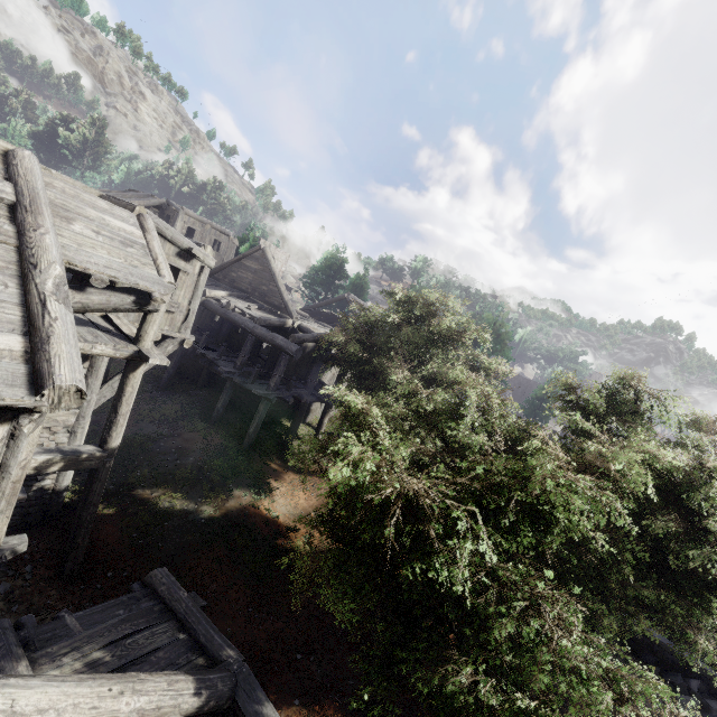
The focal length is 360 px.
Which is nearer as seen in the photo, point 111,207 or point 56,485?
point 111,207

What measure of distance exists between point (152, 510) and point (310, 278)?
3836cm

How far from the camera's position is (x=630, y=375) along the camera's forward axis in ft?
30.5

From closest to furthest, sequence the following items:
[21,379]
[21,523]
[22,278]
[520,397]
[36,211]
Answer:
[21,379] → [22,278] → [36,211] → [21,523] → [520,397]

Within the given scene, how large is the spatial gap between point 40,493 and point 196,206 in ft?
260

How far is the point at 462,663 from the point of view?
214 inches

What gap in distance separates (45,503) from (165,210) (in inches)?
958

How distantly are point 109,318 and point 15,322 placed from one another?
15.3 ft

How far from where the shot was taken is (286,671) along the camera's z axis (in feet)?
27.6

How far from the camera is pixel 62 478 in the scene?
10242 millimetres

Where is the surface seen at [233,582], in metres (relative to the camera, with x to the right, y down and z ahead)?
(-3.61, 6.46, 10.36)

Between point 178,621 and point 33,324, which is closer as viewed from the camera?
point 33,324

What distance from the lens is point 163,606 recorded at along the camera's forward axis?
19.9 feet

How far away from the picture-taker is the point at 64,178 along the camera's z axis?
9.81 meters

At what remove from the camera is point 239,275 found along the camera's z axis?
21.6 meters

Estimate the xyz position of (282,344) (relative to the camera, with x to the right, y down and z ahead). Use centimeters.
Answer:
(-333, -62, 1579)

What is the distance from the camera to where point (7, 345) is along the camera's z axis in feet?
15.9

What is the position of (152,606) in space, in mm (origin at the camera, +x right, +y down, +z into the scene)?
(-3447, 4161, 6012)

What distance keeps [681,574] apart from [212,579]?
11.3 metres

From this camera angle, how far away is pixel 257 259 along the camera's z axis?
20.9m

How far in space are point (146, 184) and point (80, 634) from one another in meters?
90.7

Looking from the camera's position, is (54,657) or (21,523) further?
(21,523)

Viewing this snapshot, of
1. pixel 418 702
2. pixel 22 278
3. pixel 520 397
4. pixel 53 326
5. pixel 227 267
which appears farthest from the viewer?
pixel 520 397
